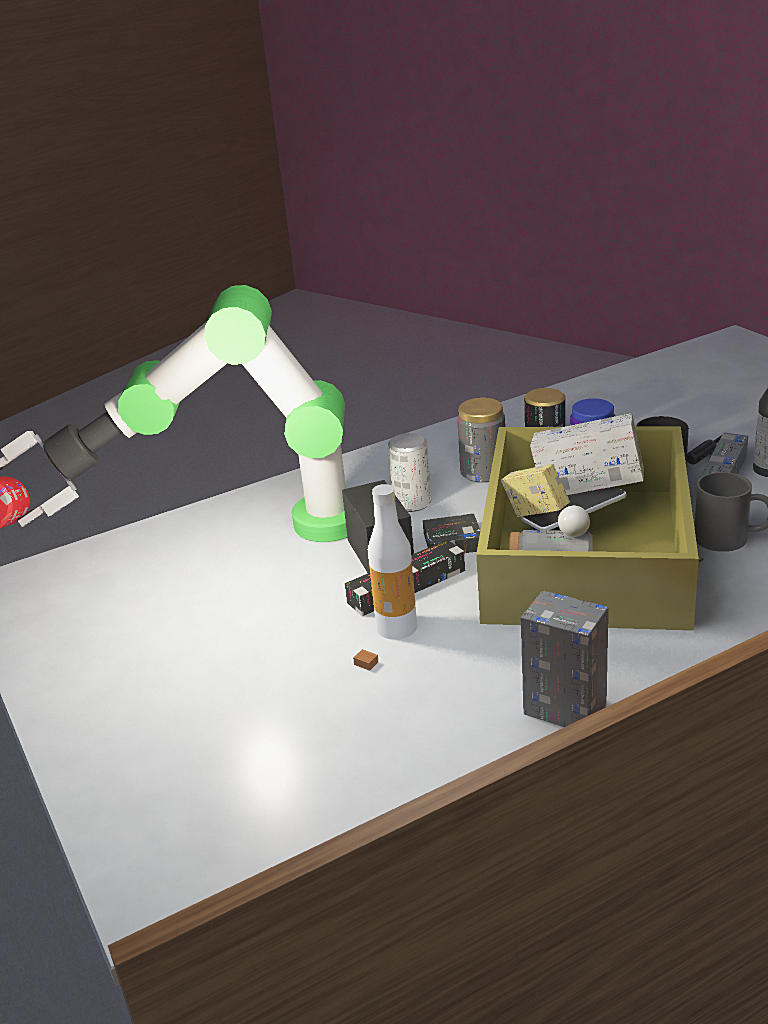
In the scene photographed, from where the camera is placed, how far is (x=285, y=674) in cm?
154.0

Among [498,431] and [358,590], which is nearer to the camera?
[358,590]

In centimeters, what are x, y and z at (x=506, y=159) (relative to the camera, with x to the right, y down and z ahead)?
(51.9, -149.5, 467.8)

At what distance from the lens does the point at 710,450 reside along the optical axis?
1.966 m

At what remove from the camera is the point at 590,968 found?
108.1 centimetres

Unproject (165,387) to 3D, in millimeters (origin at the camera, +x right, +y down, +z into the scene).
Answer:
(-354, -202, 1789)

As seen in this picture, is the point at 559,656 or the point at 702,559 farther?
the point at 702,559

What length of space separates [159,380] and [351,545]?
0.411 meters

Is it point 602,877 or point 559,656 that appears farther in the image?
point 559,656

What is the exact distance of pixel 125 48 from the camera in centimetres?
468.5

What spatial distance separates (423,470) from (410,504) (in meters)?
0.065

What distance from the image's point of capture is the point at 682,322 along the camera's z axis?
4484mm

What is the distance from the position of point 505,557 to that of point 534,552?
0.134 ft

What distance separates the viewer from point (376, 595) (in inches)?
61.50

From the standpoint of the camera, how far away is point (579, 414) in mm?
1939

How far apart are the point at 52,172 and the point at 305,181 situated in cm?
135.8

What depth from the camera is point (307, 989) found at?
88.2 cm
